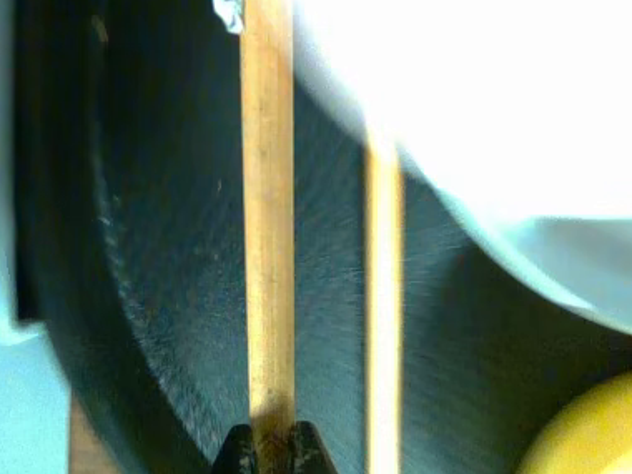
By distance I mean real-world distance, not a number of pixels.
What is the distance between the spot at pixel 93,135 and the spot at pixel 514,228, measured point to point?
Roughly 118 mm
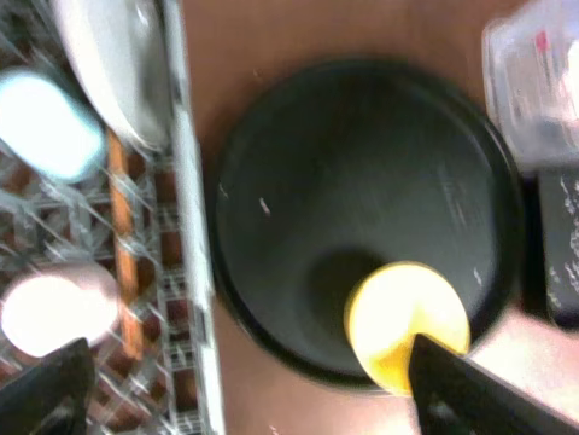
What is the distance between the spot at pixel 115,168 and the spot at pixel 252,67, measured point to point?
Roughly 188 mm
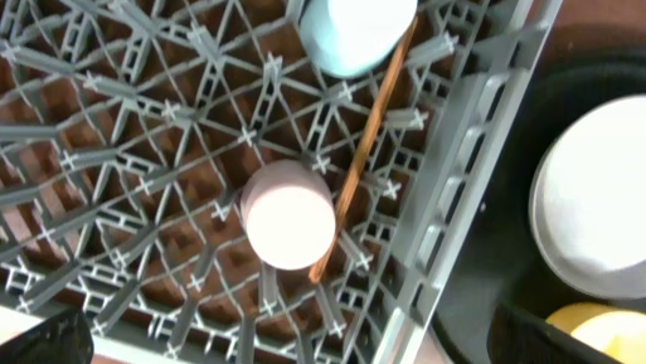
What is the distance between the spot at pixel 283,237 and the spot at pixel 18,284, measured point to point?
Roughly 253 mm
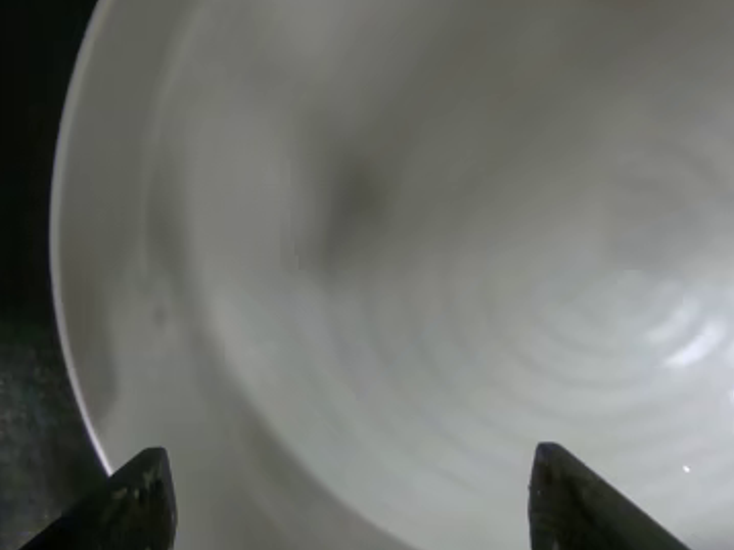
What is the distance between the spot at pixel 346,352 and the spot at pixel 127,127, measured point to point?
Roughly 55 mm
